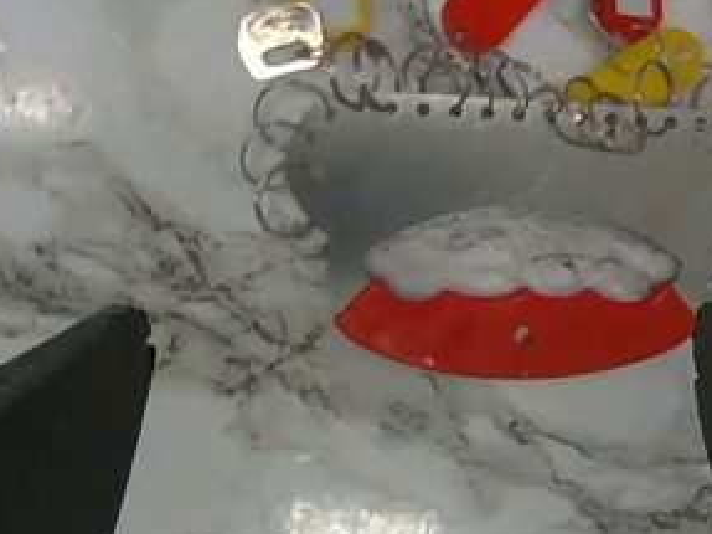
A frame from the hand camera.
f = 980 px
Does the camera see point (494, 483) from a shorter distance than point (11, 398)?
nope
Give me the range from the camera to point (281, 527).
31.5 cm
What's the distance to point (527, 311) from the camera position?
31.0 cm
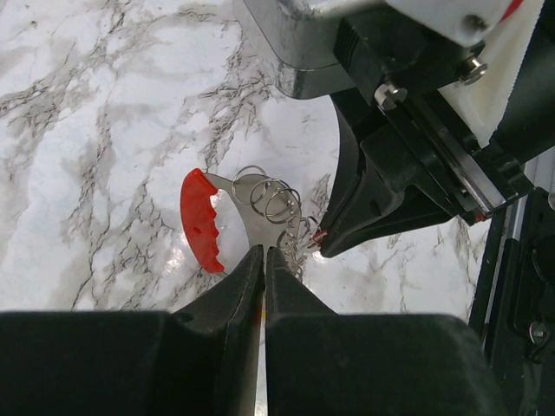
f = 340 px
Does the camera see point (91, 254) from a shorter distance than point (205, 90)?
yep
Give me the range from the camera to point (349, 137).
14.1 cm
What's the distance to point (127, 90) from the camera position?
32.3 cm
